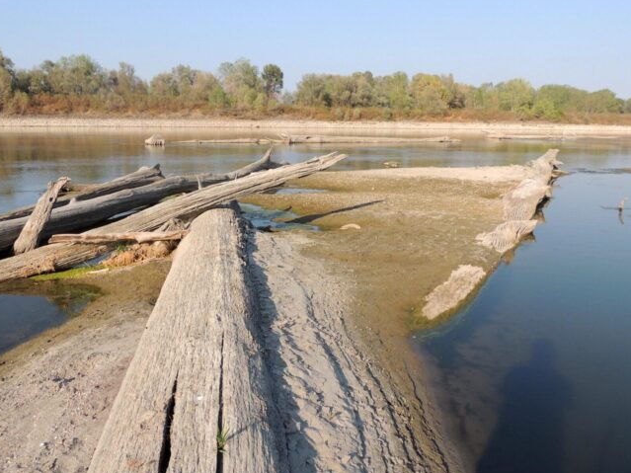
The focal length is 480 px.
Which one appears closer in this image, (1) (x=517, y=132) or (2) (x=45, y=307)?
(2) (x=45, y=307)

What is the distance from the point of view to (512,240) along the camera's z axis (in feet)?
30.0

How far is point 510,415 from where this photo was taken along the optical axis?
13.3ft

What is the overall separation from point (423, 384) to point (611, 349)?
8.04ft

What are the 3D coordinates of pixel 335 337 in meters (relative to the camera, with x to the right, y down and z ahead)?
(0.20, 1.03, 4.89)

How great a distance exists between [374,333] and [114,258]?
465cm

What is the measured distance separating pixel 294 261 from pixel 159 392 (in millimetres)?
4402

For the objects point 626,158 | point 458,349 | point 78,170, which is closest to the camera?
point 458,349

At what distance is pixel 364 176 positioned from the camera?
1747 centimetres

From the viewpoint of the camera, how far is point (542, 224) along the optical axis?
11629 millimetres

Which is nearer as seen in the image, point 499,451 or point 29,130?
point 499,451

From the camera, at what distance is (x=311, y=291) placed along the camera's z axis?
613cm

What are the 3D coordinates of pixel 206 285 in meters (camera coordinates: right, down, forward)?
(-1.18, 0.53, 5.13)

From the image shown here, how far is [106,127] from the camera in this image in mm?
61274

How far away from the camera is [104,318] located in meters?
5.43

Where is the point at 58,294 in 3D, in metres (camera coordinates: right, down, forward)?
(-3.53, 0.80, 6.40)

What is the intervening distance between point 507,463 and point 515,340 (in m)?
2.20

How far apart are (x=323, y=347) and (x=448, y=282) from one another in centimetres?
276

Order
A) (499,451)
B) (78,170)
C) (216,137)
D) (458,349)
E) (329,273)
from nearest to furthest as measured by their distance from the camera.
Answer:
1. (499,451)
2. (458,349)
3. (329,273)
4. (78,170)
5. (216,137)

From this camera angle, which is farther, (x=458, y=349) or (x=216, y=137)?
(x=216, y=137)

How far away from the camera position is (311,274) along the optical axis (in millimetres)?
6864

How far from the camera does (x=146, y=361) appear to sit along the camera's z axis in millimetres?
3600

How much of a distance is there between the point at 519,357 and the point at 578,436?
4.08 ft
